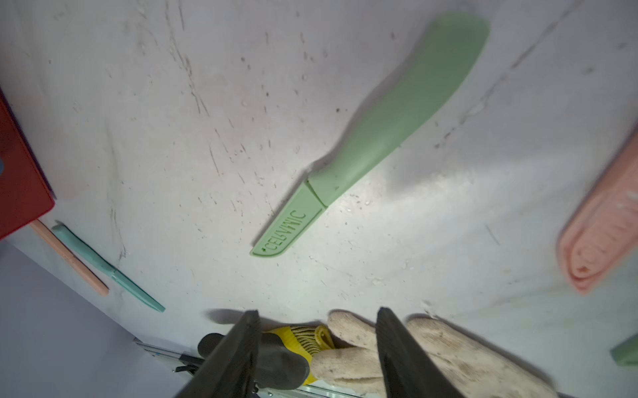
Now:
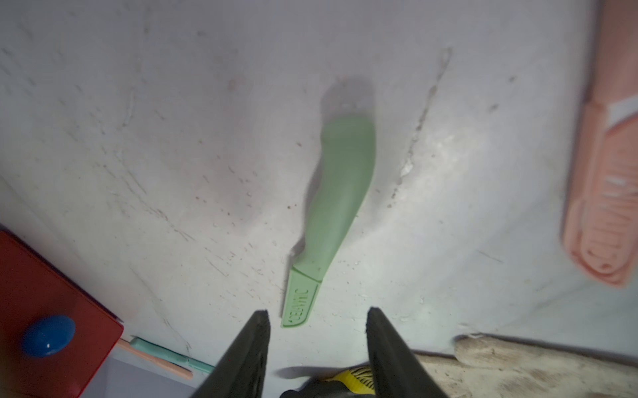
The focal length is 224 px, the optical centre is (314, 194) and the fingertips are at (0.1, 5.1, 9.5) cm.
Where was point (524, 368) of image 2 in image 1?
[455, 360]
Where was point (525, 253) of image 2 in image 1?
[522, 240]
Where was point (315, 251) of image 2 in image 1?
[345, 164]
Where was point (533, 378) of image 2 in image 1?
[459, 371]
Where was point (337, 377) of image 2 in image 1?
[274, 331]
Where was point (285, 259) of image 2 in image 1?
[297, 174]
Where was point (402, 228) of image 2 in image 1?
[433, 176]
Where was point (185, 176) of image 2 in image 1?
[244, 25]
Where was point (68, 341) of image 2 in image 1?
out of view
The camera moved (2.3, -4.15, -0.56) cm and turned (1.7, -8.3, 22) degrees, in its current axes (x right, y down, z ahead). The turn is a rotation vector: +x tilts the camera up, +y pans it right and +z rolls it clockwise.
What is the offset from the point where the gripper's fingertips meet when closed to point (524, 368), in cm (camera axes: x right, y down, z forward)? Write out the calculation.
Match in image 1: (455, 360)
Lens distortion: small
With the camera's turn undone = (455, 360) rotated by (-1.7, 8.3, -22) degrees = (573, 311)
Shift in y = 311 − 368 = -57 px
Pixels from centre = 311 − 194 = 117 px
Depth = (focal length × move down − pixels from centre × move ahead) ÷ shift = (224 × (-4.15) − 117 × (-0.56)) ÷ (-57) = (-929.6 − (-65.52)) ÷ (-57) = -864.08 ÷ (-57) = 15.2 cm
Right of the camera ≈ 14.3 cm
Down from the camera ≈ 11.1 cm
From the fingertips = (right, down, depth) − fingertips = (14.3, 11.1, 15.2) − (0.1, 5.1, 9.5) = (14.2, 6.0, 5.7) cm
Between the fingers? no
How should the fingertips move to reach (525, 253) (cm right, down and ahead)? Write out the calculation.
Match in image 1: (522, 240)
Lens distortion: small
With the camera's turn undone = (522, 240) rotated by (-1.7, 8.3, -22) degrees = (596, 153)
Shift in y = 153 − 253 = -100 px
Pixels from centre = 153 − 194 = -41 px
Depth = (focal length × move down − pixels from centre × move ahead) ÷ shift = (224 × (-4.15) − (-41) × (-0.56)) ÷ (-100) = (-929.6 − 22.96) ÷ (-100) = -952.56 ÷ (-100) = 9.5 cm
Right of the camera = (x − centre x) × depth ÷ focal length = (525 − 314) × 9.5 ÷ 224 = 8.9 cm
Down from the camera = (y − centre y) × depth ÷ focal length = (253 − 194) × 9.5 ÷ 224 = 2.5 cm
From the fingertips = (right, down, depth) − fingertips = (8.9, 2.5, 9.5) − (0.1, 5.1, 9.5) = (8.8, -2.6, 0.0) cm
Between the fingers? no
